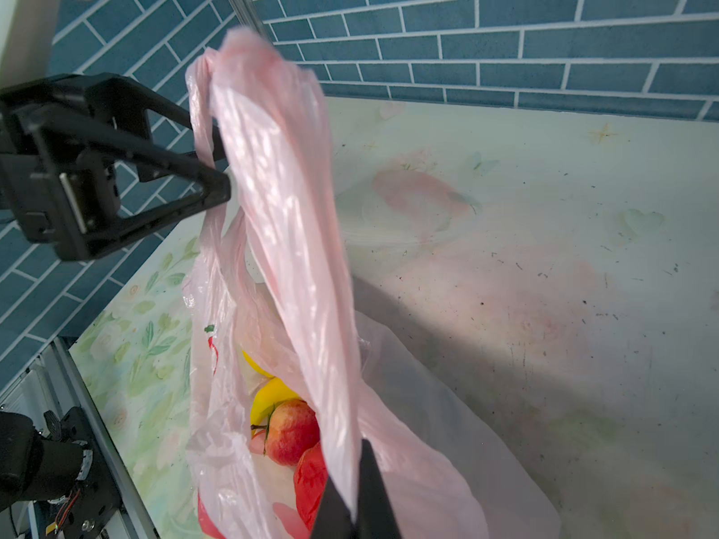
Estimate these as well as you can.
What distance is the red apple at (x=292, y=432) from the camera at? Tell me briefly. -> About 0.265 m from the camera.
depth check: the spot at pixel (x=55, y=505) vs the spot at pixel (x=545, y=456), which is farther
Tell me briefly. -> The spot at pixel (x=55, y=505).
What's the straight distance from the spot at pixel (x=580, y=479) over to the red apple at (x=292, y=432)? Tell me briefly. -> approx 0.242 m
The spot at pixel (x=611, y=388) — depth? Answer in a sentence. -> I'd say 0.277 m.
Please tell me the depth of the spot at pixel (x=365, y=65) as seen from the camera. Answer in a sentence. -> The depth is 0.604 m.
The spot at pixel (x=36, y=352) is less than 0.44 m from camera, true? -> No.
